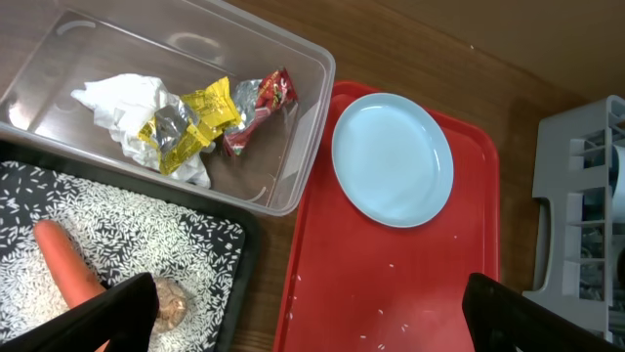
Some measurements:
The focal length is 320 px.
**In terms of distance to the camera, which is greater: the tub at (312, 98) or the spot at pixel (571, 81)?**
the spot at pixel (571, 81)

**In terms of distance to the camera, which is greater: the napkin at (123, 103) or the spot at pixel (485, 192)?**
the spot at pixel (485, 192)

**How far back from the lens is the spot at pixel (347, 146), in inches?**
16.8 in

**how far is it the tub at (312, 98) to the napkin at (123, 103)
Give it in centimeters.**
19.5 cm

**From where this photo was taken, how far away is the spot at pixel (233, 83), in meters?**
0.395 m

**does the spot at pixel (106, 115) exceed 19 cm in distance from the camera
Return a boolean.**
true

